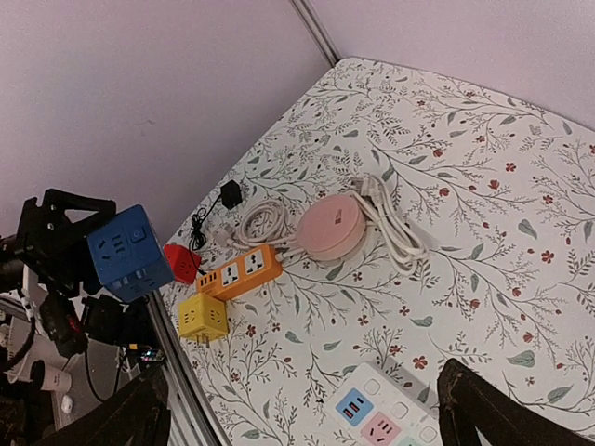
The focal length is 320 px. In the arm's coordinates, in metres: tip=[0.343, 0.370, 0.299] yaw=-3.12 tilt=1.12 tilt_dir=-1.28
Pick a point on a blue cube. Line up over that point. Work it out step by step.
Blue cube: pixel (128, 252)
Where the gripper would land: (428, 395)
Gap right in the picture ≈ -0.171 m
Gap up in the picture ≈ 0.107 m
Picture right, in the arm's axes = (cos(yaw), sin(yaw)) = (cos(-3.12), sin(-3.12)) = (-1.000, -0.022)
Picture up, in the arm's axes = (-sin(yaw), cos(yaw)) = (0.022, -1.000)
Move = gap right × picture right + gap up × picture up = -0.171 × (-1.000, -0.022) + 0.107 × (0.022, -1.000) = (0.173, -0.103) m
Target = tip + move = (0.343, 0.370) + (0.173, -0.103) = (0.516, 0.267) m
Distance to move = √(0.173² + (-0.103)²) = 0.201 m
Lined up to begin with (within 0.02 m)? 0.201 ≥ 0.02, so no
